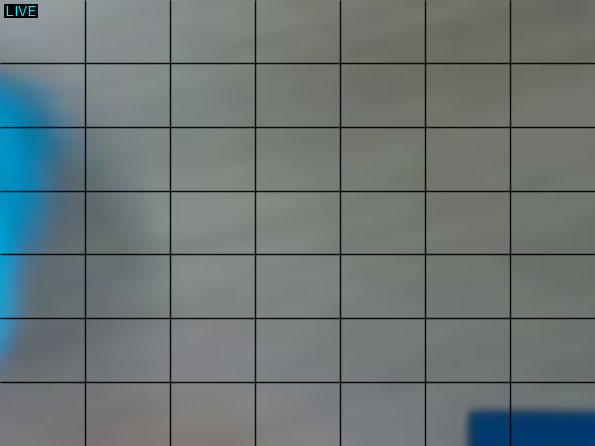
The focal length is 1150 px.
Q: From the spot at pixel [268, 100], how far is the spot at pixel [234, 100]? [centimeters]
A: About 1.0 cm.
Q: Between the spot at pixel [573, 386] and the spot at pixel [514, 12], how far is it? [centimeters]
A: Somewhere around 11.7 cm.
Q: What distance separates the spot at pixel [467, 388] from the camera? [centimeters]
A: I'd say 35.5 cm.
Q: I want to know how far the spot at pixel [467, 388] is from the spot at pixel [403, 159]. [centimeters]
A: ~7.6 cm
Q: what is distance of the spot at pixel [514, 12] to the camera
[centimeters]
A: Somewhere near 31.6 cm.
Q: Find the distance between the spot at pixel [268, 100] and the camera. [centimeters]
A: About 32.8 cm.
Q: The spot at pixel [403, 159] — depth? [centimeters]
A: Looks like 33.2 cm.
